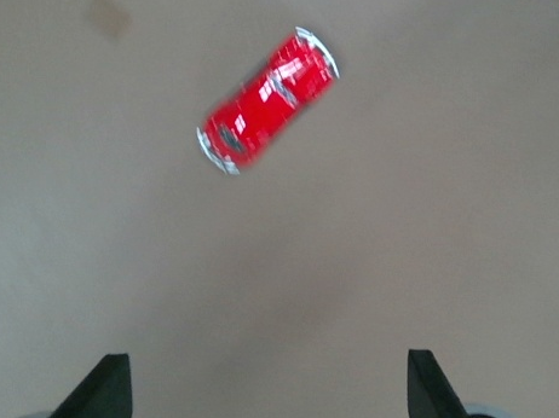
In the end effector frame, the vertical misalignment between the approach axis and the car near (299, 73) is thirteen centimetres up.
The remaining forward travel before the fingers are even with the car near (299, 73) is twenty centimetres.
